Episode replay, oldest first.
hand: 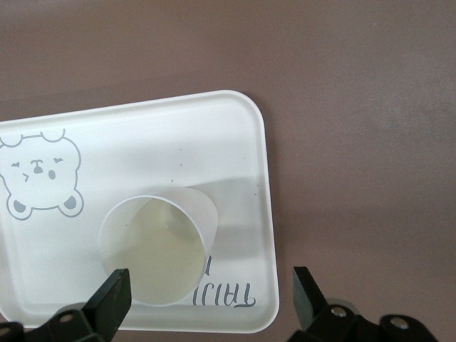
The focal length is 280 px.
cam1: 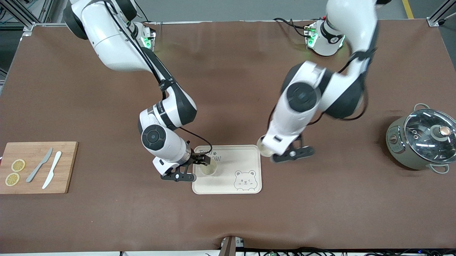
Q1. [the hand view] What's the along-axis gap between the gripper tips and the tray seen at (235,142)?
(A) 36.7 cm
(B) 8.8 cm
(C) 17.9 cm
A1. B

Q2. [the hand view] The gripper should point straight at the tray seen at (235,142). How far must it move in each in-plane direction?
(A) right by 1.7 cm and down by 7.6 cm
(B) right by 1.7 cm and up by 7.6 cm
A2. B

